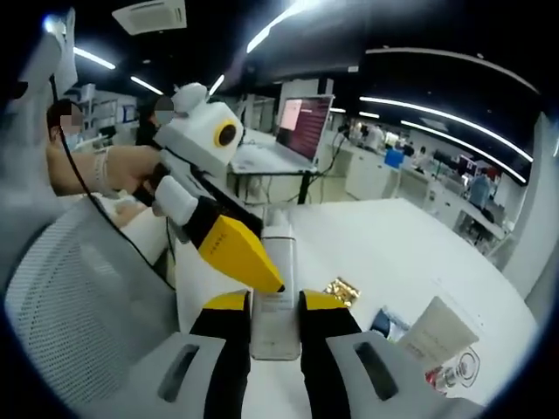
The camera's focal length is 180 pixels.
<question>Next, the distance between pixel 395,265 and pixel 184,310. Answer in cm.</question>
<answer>48.1</answer>
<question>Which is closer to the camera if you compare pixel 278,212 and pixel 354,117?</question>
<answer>pixel 278,212</answer>
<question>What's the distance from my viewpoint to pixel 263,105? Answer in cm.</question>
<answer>436.7</answer>
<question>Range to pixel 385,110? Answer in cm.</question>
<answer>392.4</answer>
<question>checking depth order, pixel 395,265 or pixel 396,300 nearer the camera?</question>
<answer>pixel 396,300</answer>
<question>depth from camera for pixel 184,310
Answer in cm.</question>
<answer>23.4</answer>
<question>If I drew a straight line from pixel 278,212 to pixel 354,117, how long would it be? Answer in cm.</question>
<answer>536.5</answer>
